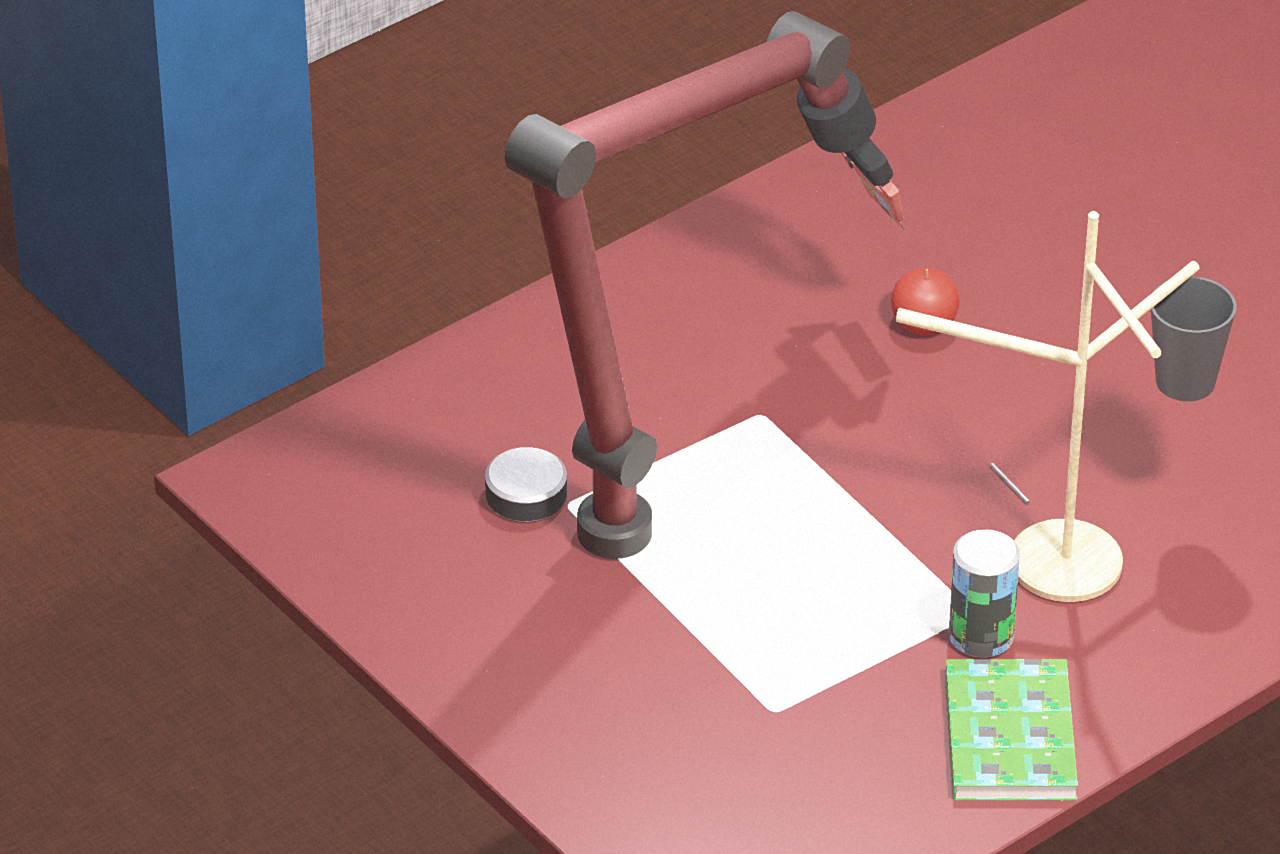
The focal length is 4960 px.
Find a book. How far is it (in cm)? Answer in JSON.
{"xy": [1010, 730], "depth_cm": 489.0}
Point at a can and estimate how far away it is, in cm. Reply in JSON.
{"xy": [984, 593], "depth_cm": 492.8}
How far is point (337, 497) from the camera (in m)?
5.171
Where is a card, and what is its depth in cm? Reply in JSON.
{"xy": [876, 195], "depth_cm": 526.6}
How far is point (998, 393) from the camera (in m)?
5.294
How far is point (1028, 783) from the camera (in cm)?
483.6
